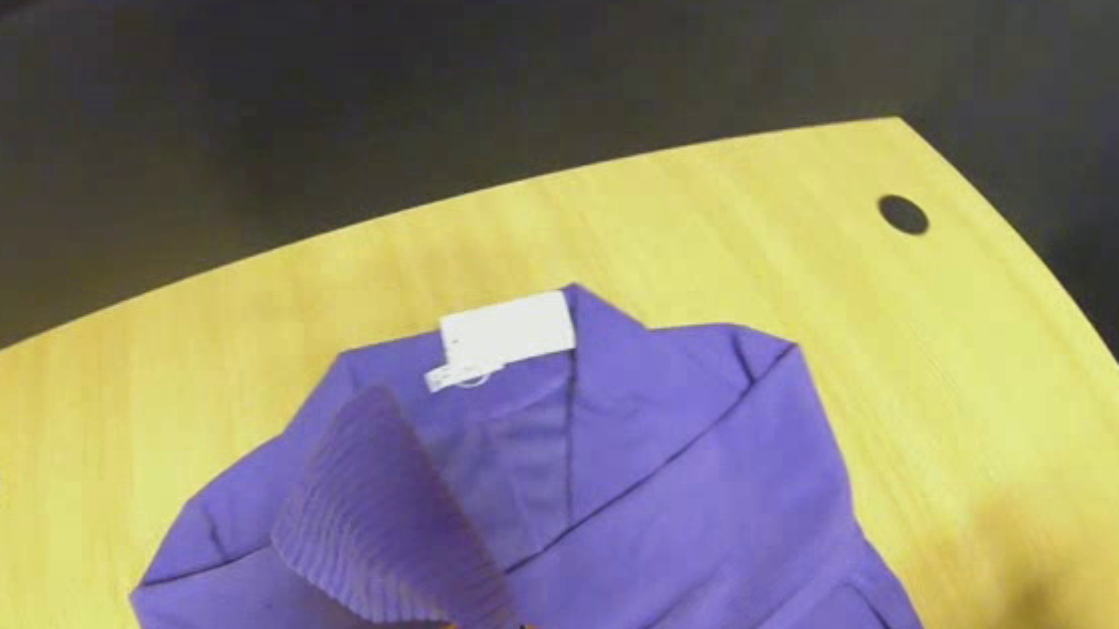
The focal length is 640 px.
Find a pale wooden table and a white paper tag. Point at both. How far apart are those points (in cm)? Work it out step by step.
Pale wooden table: pixel (1014, 371), depth ≈ 39.6 cm
White paper tag: pixel (502, 337), depth ≈ 43.3 cm
Gap across the image ≈ 42.3 cm
Depth gap = 43.3 - 39.6 = 3.7 cm
Straight-line distance = √(gap across the image² + depth gap²) = √(42.3² + 3.7²) = 42.5 cm
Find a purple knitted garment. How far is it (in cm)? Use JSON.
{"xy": [616, 550], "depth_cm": 35.2}
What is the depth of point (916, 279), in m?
0.448
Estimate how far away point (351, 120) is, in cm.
40.3
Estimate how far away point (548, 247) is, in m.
0.482
